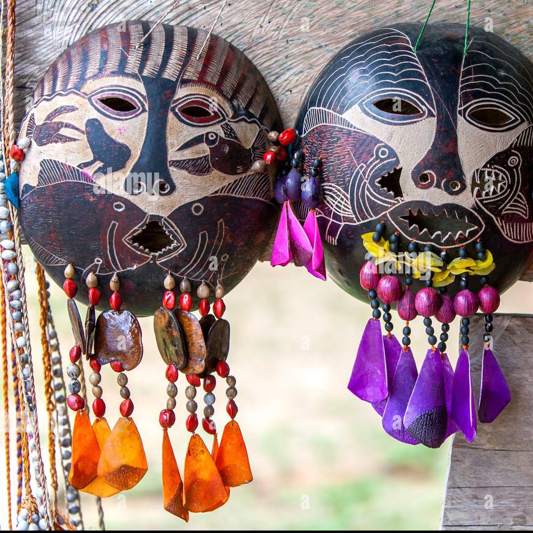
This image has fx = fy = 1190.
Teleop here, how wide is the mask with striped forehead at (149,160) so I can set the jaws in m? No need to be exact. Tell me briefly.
0.15 m
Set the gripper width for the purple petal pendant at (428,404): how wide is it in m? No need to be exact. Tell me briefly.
It measures about 0.02 m.
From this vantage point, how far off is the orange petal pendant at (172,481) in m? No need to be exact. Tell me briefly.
Maybe 0.74 m.
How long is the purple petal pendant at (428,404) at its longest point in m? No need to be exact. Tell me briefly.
Maybe 0.06 m.
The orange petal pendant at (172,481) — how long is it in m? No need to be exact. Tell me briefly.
About 0.06 m.
